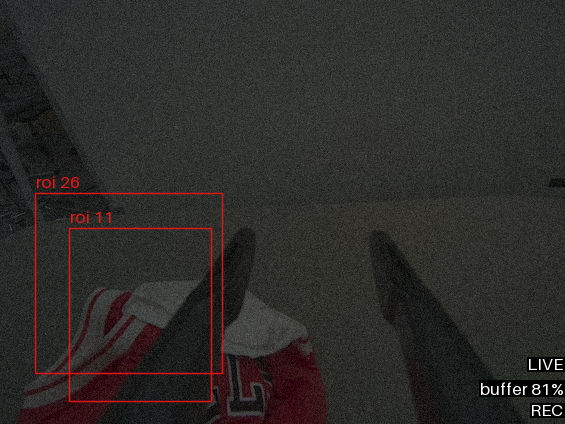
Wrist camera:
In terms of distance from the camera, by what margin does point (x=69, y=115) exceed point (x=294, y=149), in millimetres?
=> around 115mm
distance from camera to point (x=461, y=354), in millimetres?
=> around 60mm
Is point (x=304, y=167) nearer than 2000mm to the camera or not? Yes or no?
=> yes
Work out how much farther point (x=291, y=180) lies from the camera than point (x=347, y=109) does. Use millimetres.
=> around 133mm
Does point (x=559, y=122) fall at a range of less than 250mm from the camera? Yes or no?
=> no
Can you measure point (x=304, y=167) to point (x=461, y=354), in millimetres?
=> around 645mm
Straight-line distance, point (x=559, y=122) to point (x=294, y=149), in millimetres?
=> around 523mm
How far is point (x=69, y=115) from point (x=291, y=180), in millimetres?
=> around 614mm
